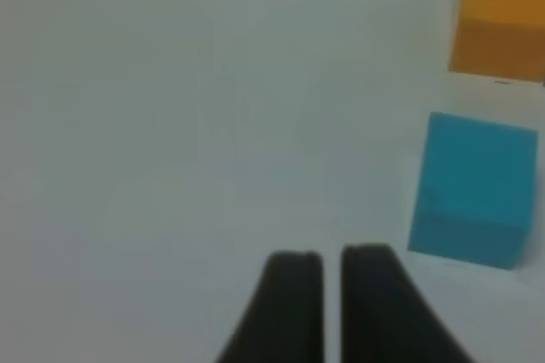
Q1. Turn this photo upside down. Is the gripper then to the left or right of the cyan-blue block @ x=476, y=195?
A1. right

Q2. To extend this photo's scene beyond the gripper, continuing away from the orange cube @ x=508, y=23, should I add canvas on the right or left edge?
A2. left

